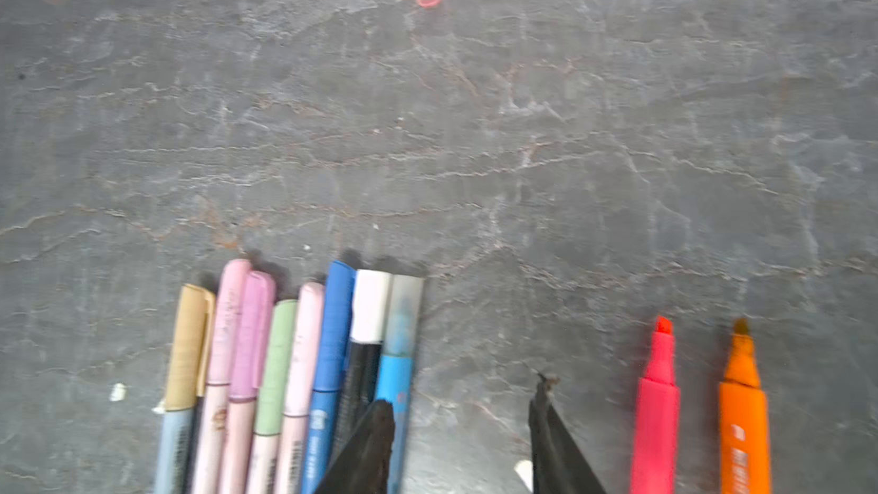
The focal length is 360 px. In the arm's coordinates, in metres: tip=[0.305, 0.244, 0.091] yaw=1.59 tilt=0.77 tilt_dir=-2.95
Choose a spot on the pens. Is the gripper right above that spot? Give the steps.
Pens: at (295, 381)
Going straight down, the gripper lands at: (481, 384)
Gap right in the picture ≈ -0.087 m
Gap up in the picture ≈ 0.001 m
Picture right, in the arm's axes = (cos(yaw), sin(yaw)) = (cos(1.59), sin(1.59)) = (-0.019, 1.000)
Picture up, in the arm's axes = (-sin(yaw), cos(yaw)) = (-1.000, -0.019)
Move = gap right × picture right + gap up × picture up = -0.087 × (-0.019, 1.000) + 0.001 × (-1.000, -0.019) = (0.001, -0.087) m
Goal = tip + move = (0.305, 0.244) + (0.001, -0.087) = (0.306, 0.157) m
Length of the move = √(0.001² + (-0.087)²) = 0.087 m
Lined up (within 0.02 m)? 0.087 ≥ 0.02, so no
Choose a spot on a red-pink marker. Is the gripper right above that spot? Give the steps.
Red-pink marker: at (656, 433)
Going straight down, the gripper lands at: (481, 384)
Gap right in the picture ≈ 0.072 m
Gap up in the picture ≈ -0.013 m
Picture right, in the arm's axes = (cos(yaw), sin(yaw)) = (cos(1.59), sin(1.59)) = (-0.019, 1.000)
Picture up, in the arm's axes = (-sin(yaw), cos(yaw)) = (-1.000, -0.019)
Move = gap right × picture right + gap up × picture up = 0.072 × (-0.019, 1.000) + (-0.013) × (-1.000, -0.019) = (0.012, 0.072) m
Goal = tip + move = (0.305, 0.244) + (0.012, 0.072) = (0.317, 0.316) m
Length of the move = √(0.012² + 0.072²) = 0.073 m
Lined up (within 0.02 m)? 0.073 ≥ 0.02, so no
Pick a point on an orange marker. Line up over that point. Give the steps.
Orange marker: at (743, 438)
Going straight down, the gripper lands at: (481, 384)
Gap right in the picture ≈ 0.104 m
Gap up in the picture ≈ -0.014 m
Picture right, in the arm's axes = (cos(yaw), sin(yaw)) = (cos(1.59), sin(1.59)) = (-0.019, 1.000)
Picture up, in the arm's axes = (-sin(yaw), cos(yaw)) = (-1.000, -0.019)
Move = gap right × picture right + gap up × picture up = 0.104 × (-0.019, 1.000) + (-0.014) × (-1.000, -0.019) = (0.012, 0.104) m
Goal = tip + move = (0.305, 0.244) + (0.012, 0.104) = (0.317, 0.348) m
Length of the move = √(0.012² + 0.104²) = 0.105 m
Already lined up (within 0.02 m)? 0.105 ≥ 0.02, so no
